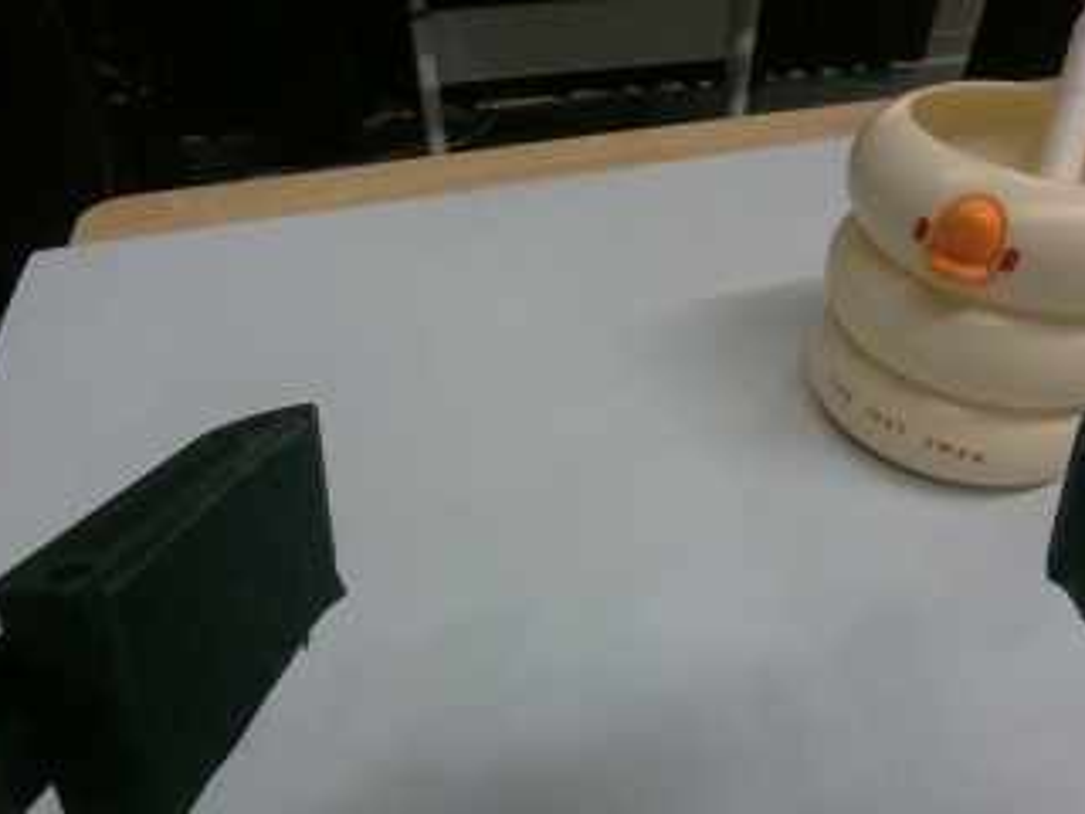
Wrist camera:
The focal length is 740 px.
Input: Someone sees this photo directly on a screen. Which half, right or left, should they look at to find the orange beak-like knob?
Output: right
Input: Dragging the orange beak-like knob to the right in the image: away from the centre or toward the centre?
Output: away from the centre
